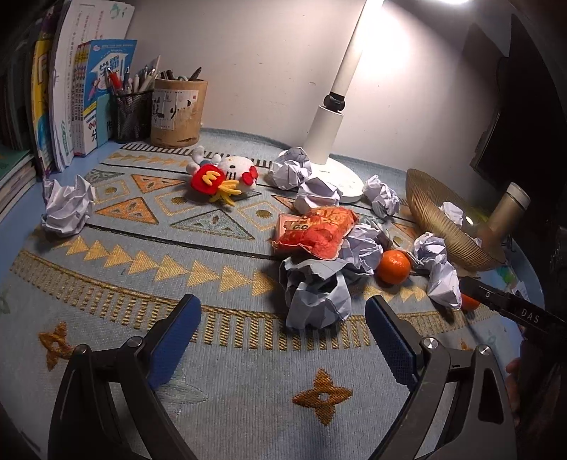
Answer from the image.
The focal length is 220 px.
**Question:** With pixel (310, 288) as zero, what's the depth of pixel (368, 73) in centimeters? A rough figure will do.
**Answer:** 17 cm

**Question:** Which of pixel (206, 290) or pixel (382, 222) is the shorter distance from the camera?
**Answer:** Pixel (206, 290)

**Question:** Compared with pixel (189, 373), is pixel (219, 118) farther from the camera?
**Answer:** Yes

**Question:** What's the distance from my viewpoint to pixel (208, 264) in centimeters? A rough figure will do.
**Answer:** 18 cm

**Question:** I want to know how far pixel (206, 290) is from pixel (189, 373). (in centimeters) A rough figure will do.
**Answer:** 7 cm

